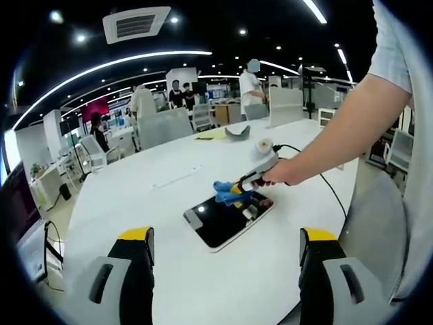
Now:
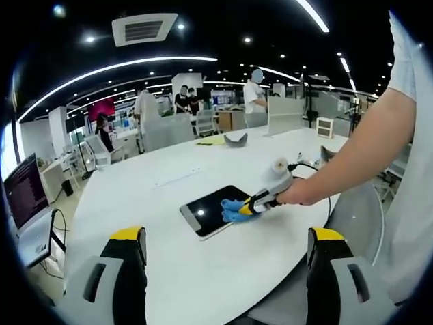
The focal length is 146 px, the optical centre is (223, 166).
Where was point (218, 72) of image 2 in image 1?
[213, 65]
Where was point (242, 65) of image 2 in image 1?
[237, 58]
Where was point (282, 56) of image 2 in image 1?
[278, 48]
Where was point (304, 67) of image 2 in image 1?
[300, 58]
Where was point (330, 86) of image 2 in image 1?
[326, 77]
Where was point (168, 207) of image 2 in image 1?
[170, 212]
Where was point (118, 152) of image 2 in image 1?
[114, 152]
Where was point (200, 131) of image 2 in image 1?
[197, 126]
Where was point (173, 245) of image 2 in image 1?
[180, 258]
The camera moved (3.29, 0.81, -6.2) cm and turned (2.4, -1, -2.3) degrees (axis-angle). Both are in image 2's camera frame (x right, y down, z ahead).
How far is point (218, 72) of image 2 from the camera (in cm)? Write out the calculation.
In image 1: (213, 65)
Lens distortion: too large to triangulate
Depth ≈ 535.7 cm
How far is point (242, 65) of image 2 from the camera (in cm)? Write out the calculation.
In image 1: (237, 58)
Lens distortion: too large to triangulate
Depth ≈ 473.1 cm
